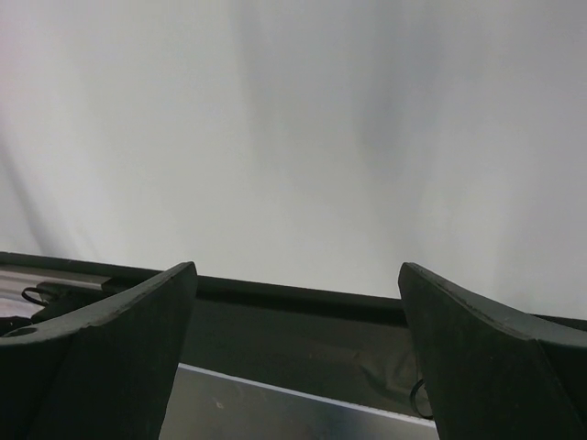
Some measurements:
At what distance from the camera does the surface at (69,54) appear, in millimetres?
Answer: 408 mm.
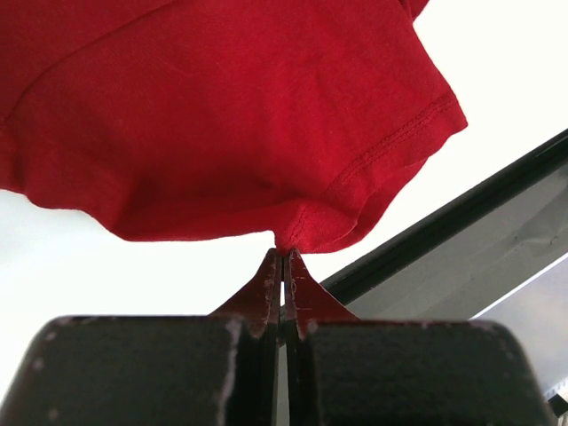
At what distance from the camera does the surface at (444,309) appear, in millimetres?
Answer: 312 mm.
